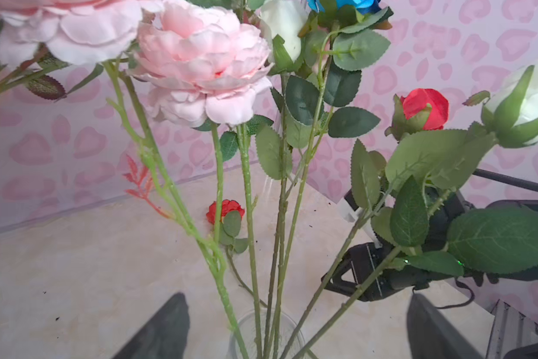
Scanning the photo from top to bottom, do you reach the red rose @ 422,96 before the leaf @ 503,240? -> yes
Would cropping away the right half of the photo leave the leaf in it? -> no
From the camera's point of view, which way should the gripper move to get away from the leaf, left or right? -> left
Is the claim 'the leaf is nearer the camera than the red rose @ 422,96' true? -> yes
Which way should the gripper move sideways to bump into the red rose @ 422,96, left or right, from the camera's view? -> right
